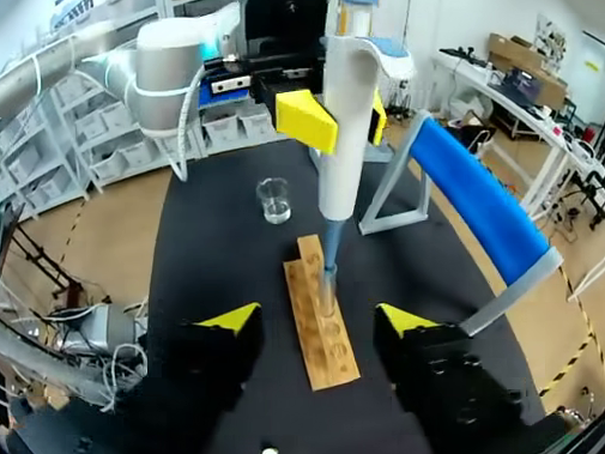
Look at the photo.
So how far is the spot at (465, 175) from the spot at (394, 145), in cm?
200.8 cm

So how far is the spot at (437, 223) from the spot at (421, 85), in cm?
255.6 cm

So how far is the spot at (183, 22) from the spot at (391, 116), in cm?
258.3 cm

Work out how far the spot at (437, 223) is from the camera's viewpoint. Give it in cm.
52.5 cm

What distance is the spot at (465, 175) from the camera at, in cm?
26.6 cm

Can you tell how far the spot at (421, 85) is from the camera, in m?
2.278 m

